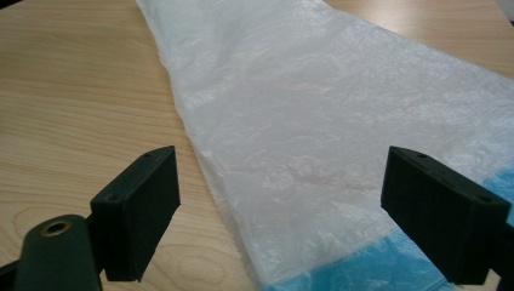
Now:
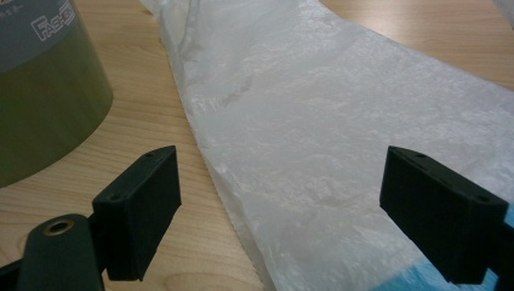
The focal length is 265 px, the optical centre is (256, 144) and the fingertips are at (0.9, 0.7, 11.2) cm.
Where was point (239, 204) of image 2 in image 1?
[222, 182]
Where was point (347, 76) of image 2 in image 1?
[334, 62]
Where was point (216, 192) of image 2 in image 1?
[200, 171]
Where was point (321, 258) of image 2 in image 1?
[297, 229]
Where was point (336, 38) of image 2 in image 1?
[326, 26]
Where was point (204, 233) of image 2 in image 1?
[187, 208]
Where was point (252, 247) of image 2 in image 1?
[231, 221]
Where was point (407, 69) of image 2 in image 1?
[394, 54]
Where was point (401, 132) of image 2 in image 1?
[384, 114]
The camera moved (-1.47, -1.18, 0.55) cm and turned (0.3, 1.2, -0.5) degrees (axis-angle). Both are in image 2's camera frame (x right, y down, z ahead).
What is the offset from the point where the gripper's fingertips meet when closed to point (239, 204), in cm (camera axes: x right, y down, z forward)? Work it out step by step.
Match in image 1: (222, 182)
Lens distortion: small
Without the rotation = (222, 182) rotated by (-0.3, -1.2, 0.5) degrees = (216, 183)
Disparity in x = 216 − 239 = -23 px
Pixels from centre = 216 − 256 = -40 px
Depth = (focal length × move right − pixels from centre × move ahead) ÷ disparity = (265 × (-1.47) − (-40) × 0.55) ÷ (-23) = (-389.55 − (-22)) ÷ (-23) = -367.55 ÷ (-23) = 16.0 cm
Right of the camera = (x − centre x) × depth ÷ focal length = (239 − 256) × 16.0 ÷ 265 = -1.0 cm
Down from the camera = (y − centre y) × depth ÷ focal length = (204 − 144) × 16.0 ÷ 265 = 3.6 cm
From the fingertips = (right, down, depth) − fingertips = (-1.0, 3.6, 16.0) − (0.9, 0.7, 11.2) = (-1.9, 2.9, 4.8) cm
Between the fingers? no
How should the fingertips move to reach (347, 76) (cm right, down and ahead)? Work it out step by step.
Match in image 1: (334, 62)
Lens distortion: small
Without the rotation = (334, 62) rotated by (-0.3, -1.2, 0.5) degrees = (329, 65)
Disparity in x = 329 − 347 = -18 px
Pixels from centre = 329 − 256 = 73 px
Depth = (focal length × move right − pixels from centre × move ahead) ÷ disparity = (265 × (-1.47) − 73 × 0.55) ÷ (-18) = (-389.55 − 40.15) ÷ (-18) = -429.7 ÷ (-18) = 23.9 cm
Right of the camera = (x − centre x) × depth ÷ focal length = (347 − 256) × 23.9 ÷ 265 = 8.2 cm
Down from the camera = (y − centre y) × depth ÷ focal length = (76 − 144) × 23.9 ÷ 265 = -6.1 cm
From the fingertips = (right, down, depth) − fingertips = (8.2, -6.1, 23.9) − (0.9, 0.7, 11.2) = (7.3, -6.8, 12.7) cm
Between the fingers? no
